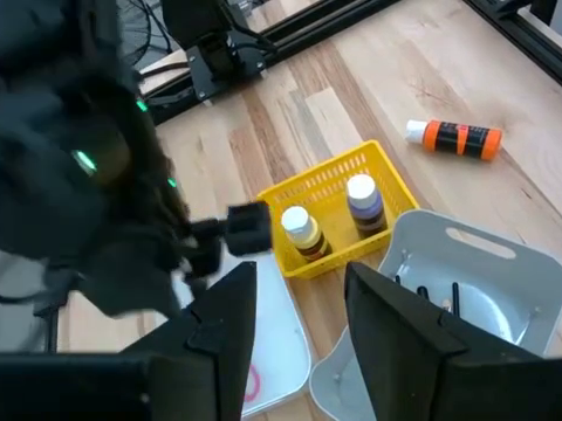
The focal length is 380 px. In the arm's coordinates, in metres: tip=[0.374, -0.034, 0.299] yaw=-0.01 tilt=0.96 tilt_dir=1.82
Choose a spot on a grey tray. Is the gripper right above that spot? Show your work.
Grey tray: at (512, 278)
Where the gripper would land: (391, 395)
Error right in the image ≈ 0.123 m
Error up in the image ≈ 0.088 m
Image right, in the arm's axes = (cos(yaw), sin(yaw)) = (cos(-0.01), sin(-0.01)) = (1.000, -0.010)
Image up, in the arm's axes = (-sin(yaw), cos(yaw)) = (0.010, 1.000)
Move = error right × image right + error up × image up = 0.123 × (1.000, -0.010) + 0.088 × (0.010, 1.000) = (0.124, 0.087) m
Goal = tip + move = (0.374, -0.034) + (0.124, 0.087) = (0.498, 0.053) m
Distance to move = √(0.124² + 0.087²) = 0.151 m
Lined up (within 0.02 m)? 0.151 ≥ 0.02, so no
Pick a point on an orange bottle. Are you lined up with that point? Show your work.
Orange bottle: at (470, 140)
Where the gripper would land: (391, 395)
Error right in the image ≈ 0.128 m
Error up in the image ≈ 0.247 m
Image right, in the arm's axes = (cos(yaw), sin(yaw)) = (cos(-0.01), sin(-0.01)) = (1.000, -0.010)
Image up, in the arm's axes = (-sin(yaw), cos(yaw)) = (0.010, 1.000)
Move = error right × image right + error up × image up = 0.128 × (1.000, -0.010) + 0.247 × (0.010, 1.000) = (0.130, 0.246) m
Goal = tip + move = (0.374, -0.034) + (0.130, 0.246) = (0.504, 0.212) m
Distance to move = √(0.130² + 0.246²) = 0.278 m
Lined up (within 0.02 m)? 0.278 ≥ 0.02, so no
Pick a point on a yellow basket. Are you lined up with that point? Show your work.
Yellow basket: at (314, 191)
Where the gripper would land: (391, 395)
Error right in the image ≈ -0.052 m
Error up in the image ≈ 0.225 m
Image right, in the arm's axes = (cos(yaw), sin(yaw)) = (cos(-0.01), sin(-0.01)) = (1.000, -0.010)
Image up, in the arm's axes = (-sin(yaw), cos(yaw)) = (0.010, 1.000)
Move = error right × image right + error up × image up = -0.052 × (1.000, -0.010) + 0.225 × (0.010, 1.000) = (-0.050, 0.226) m
Goal = tip + move = (0.374, -0.034) + (-0.050, 0.226) = (0.324, 0.192) m
Distance to move = √((-0.050)² + 0.226²) = 0.231 m
Lined up (within 0.02 m)? 0.231 ≥ 0.02, so no
